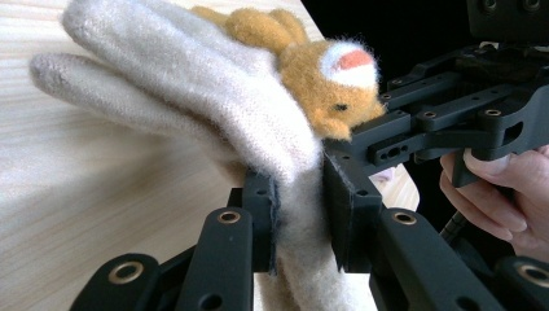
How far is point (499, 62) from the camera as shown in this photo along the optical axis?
0.136m

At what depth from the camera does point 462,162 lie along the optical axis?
14.9 cm

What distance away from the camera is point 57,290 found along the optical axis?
13.4cm

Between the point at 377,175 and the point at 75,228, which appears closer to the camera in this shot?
the point at 75,228

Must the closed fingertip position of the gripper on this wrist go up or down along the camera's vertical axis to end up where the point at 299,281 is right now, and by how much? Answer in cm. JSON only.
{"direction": "down", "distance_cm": 3.1}

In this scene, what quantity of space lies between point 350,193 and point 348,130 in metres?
0.055

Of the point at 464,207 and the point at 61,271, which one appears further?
the point at 464,207

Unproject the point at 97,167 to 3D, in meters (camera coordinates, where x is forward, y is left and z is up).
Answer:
(0.168, 0.107, -0.007)

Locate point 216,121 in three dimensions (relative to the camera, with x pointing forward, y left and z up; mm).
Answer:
(84, 17, 10)

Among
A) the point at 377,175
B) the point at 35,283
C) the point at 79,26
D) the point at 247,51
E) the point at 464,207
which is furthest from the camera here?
the point at 377,175

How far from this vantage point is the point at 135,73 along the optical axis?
82mm

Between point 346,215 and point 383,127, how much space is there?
0.204ft

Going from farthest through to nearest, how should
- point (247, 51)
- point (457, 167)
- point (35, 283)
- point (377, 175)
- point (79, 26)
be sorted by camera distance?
point (377, 175) → point (457, 167) → point (35, 283) → point (247, 51) → point (79, 26)

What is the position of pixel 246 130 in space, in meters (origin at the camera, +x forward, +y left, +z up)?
(0.083, 0.008, 0.007)

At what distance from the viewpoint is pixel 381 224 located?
0.218ft

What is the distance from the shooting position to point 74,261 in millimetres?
143

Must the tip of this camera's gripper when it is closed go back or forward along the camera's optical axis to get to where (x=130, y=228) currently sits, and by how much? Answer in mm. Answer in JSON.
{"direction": "forward", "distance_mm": 53}

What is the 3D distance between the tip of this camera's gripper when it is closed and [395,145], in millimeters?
45

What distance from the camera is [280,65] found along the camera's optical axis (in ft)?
0.368

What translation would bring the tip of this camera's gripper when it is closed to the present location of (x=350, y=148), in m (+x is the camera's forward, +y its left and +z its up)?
(0.006, -0.023, 0.011)

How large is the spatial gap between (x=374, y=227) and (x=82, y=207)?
15.7 cm

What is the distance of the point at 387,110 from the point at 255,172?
9.0cm

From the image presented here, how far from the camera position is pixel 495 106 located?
0.380ft

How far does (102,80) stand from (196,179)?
0.442 ft

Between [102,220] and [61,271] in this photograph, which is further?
[102,220]

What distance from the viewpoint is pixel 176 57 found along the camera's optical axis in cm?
8.2
